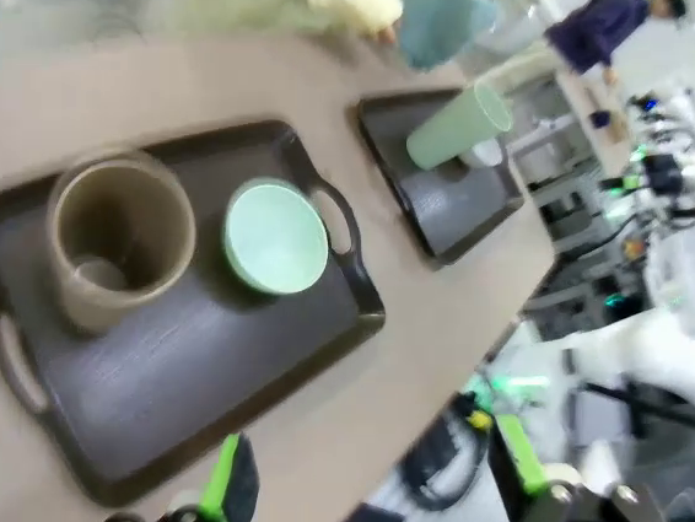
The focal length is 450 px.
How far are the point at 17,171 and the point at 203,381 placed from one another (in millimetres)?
269

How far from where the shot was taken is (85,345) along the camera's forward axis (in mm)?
333

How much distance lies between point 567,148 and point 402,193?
4364mm

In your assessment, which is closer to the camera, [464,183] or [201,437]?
[201,437]

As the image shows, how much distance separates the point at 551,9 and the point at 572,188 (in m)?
1.711

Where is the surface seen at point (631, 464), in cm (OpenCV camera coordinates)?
(234.9, 167.1, 288.2)

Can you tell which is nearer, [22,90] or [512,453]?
[512,453]

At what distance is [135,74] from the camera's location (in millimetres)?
436

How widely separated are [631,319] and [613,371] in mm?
114

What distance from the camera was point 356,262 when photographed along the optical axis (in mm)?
539

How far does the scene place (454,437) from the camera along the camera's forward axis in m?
0.783

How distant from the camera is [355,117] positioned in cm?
65.6

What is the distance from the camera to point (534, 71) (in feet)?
7.783

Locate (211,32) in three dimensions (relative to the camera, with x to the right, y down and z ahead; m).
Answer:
(-0.182, -0.306, 0.526)

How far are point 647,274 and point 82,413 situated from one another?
7.929ft

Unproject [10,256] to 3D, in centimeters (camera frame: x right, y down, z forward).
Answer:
(-29.2, -0.7, 30.9)

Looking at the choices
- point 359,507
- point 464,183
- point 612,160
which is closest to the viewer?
point 359,507

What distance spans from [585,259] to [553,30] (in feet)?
4.566

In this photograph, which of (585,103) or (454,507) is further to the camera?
(585,103)

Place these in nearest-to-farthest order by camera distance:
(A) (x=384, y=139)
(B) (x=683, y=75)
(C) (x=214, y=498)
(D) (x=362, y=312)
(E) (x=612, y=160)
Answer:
(C) (x=214, y=498)
(D) (x=362, y=312)
(A) (x=384, y=139)
(E) (x=612, y=160)
(B) (x=683, y=75)

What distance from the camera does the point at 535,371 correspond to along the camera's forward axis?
885 millimetres

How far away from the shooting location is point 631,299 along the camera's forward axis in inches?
99.09

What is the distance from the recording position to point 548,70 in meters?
2.316
